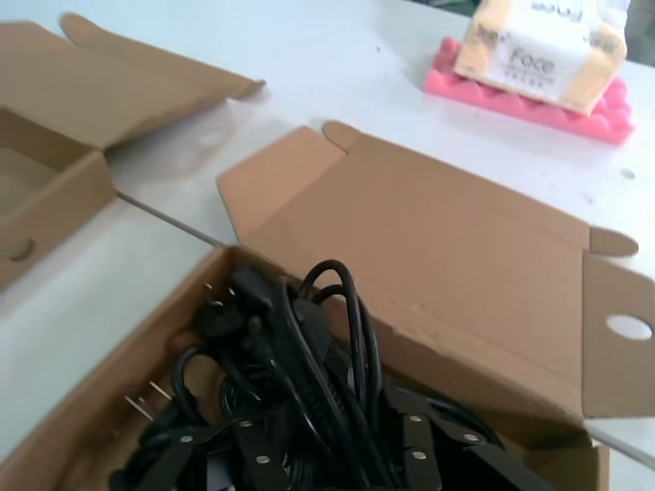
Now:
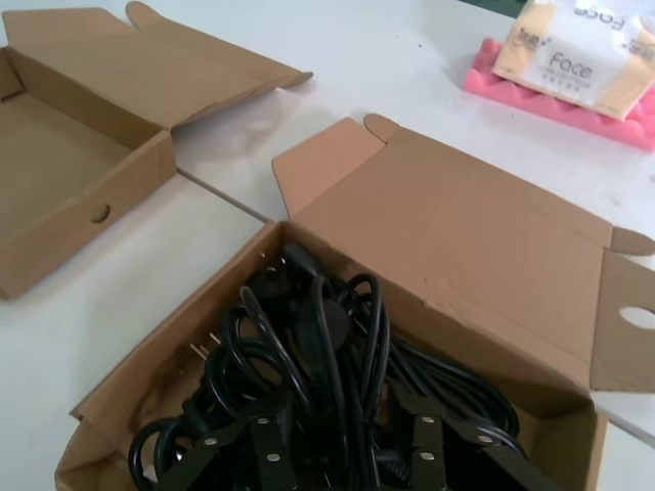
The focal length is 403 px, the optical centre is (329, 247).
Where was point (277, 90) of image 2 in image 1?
[228, 101]
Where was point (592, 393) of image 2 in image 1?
[586, 421]
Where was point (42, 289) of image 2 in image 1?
out of view
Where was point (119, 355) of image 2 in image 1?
[43, 417]
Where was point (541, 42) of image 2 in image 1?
[500, 38]
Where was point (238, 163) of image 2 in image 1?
[186, 182]
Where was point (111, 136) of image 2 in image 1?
[40, 160]
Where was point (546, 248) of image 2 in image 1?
[522, 255]
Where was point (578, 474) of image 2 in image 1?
out of view
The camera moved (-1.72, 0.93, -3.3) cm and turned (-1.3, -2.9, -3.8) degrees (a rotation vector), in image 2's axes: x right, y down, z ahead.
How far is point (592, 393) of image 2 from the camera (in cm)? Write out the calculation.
Same point in image 1: (586, 421)
Lens distortion: small
Without the rotation = (586, 421) rotated by (1.3, 2.9, 3.8) degrees = (601, 434)
Disparity in y = 434 - 393 = 41 px
Pixels from centre = 434 - 247 = 187 px
Depth = (focal length * move down - pixels from centre * move ahead) / disparity = (403 * 0.93 - 187 * (-3.3)) / 41 = (374.79 - (-617.1)) / 41 = 991.89 / 41 = 24.2 cm
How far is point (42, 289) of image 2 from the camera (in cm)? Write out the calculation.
Same point in image 1: out of view, so can't triangulate
Estimated depth: about 31.0 cm
